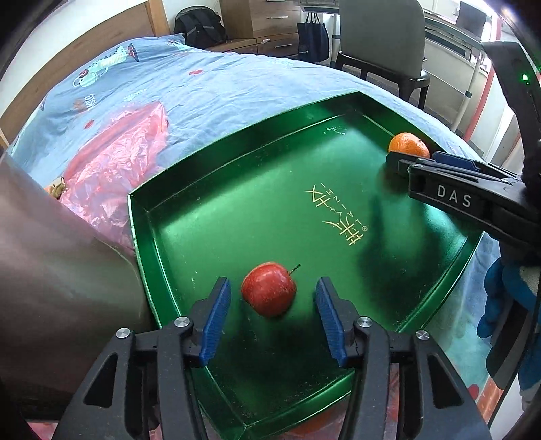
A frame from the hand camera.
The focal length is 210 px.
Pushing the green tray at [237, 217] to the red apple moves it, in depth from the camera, closer
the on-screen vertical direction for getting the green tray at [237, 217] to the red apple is down
